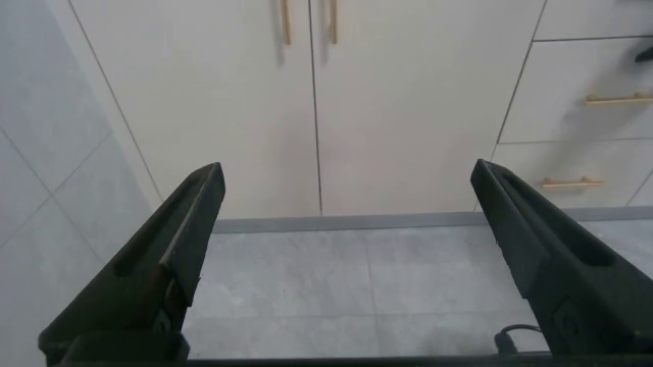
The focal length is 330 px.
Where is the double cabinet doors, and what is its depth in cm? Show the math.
Pixel: (307, 102)
Edges: (121, 109), (507, 109)
Size in the image = 507 − 121 = 386 px
Actual size ≈ 82.8 cm
Depth = focal length × actual size / size in the image = 330 × 82.8 / 386 = 70.8 cm
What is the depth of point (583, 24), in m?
0.612
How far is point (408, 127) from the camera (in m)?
0.747
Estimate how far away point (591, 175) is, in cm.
87.4
